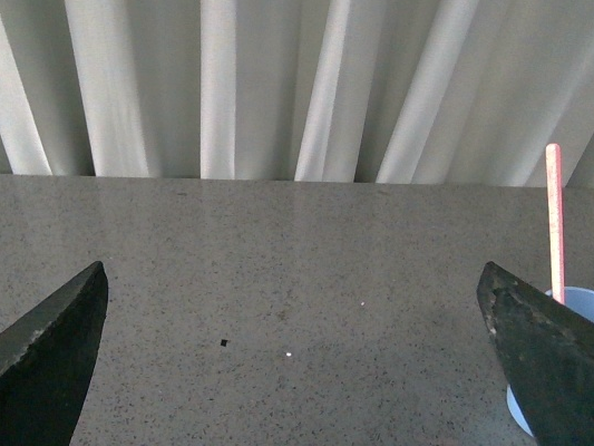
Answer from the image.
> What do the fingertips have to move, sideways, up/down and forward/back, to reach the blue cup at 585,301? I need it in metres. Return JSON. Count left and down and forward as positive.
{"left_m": -0.240, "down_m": 0.166, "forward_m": 0.159}
